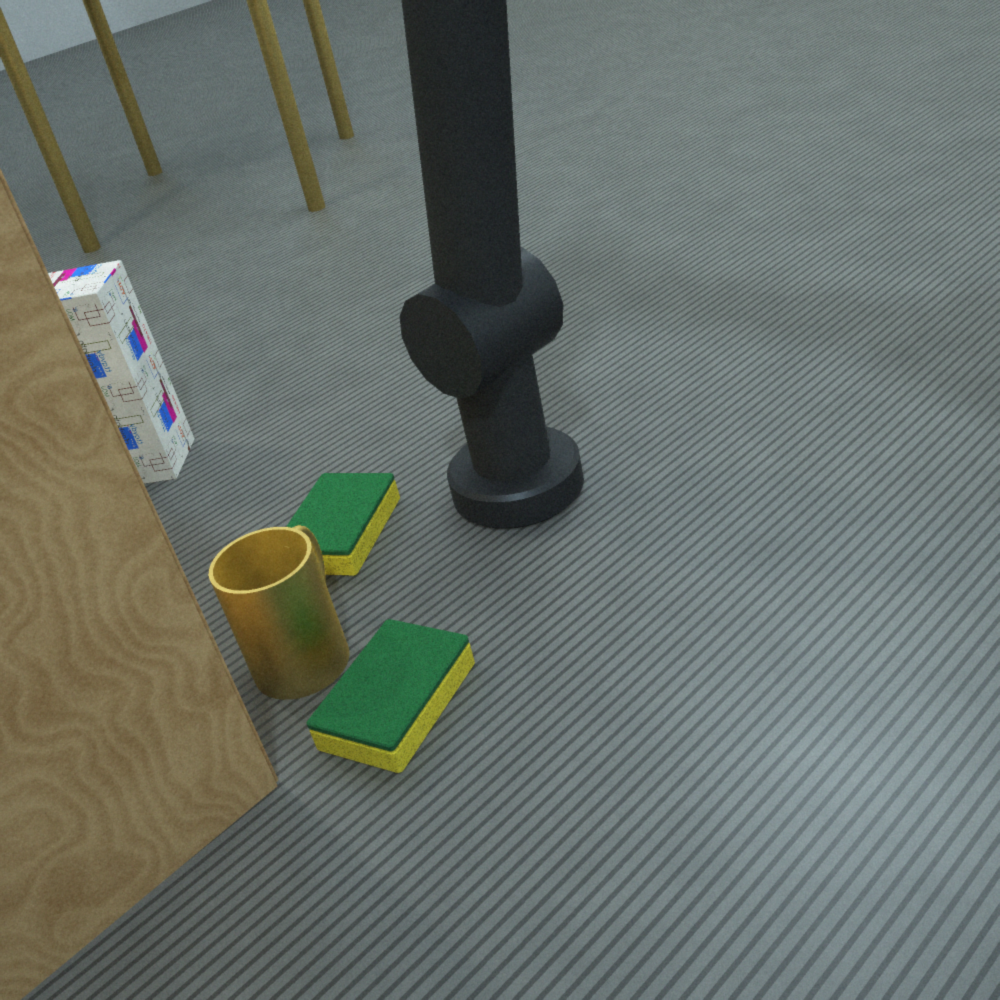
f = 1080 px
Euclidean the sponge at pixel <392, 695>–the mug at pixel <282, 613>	3.8 in.
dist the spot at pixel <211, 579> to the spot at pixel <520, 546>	10.2 in.
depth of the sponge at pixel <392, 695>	29.0 in.
